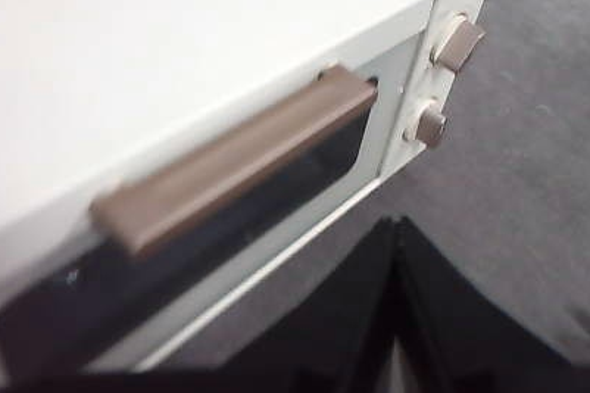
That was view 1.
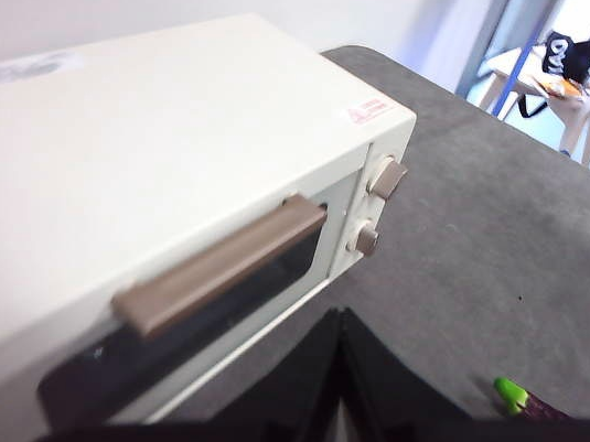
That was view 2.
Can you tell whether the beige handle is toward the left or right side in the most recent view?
left
